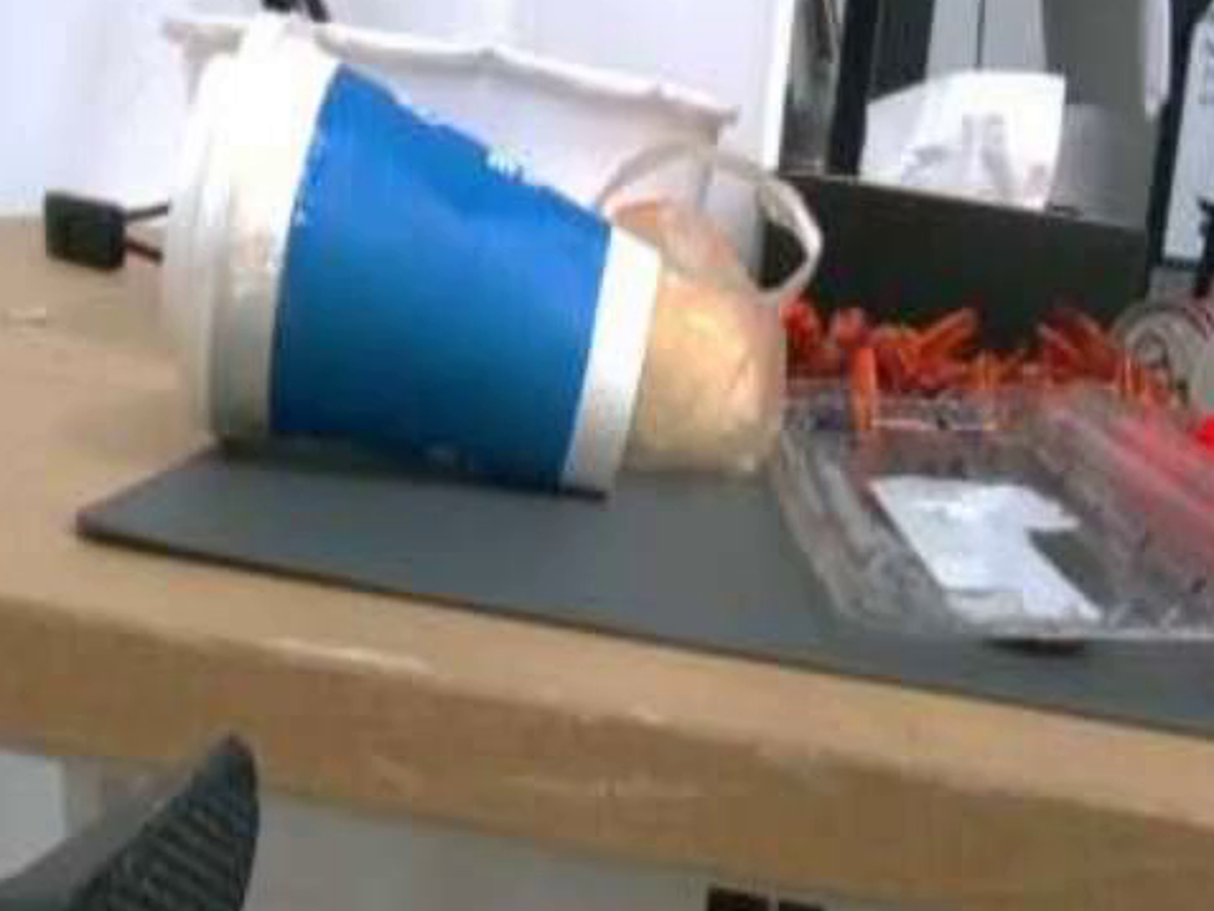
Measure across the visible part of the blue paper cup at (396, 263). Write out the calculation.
Physical span ≈ 12.3 cm
Edge pixels: (172, 217), (650, 316)
Apparent span = √((650 − 172)² + (316 − 217)²) = 488 px
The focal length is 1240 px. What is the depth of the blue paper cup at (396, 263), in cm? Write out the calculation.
Depth = focal length × physical span ÷ apparent span = 1240 × 12.3 ÷ 488 = 31.3 cm
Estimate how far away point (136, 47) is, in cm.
84.1
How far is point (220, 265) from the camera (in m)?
0.31
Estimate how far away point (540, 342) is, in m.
0.32
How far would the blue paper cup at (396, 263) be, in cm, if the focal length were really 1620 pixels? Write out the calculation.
Depth = focal length × physical span ÷ apparent span = 1620 × 12.3 ÷ 488 = 40.8 cm
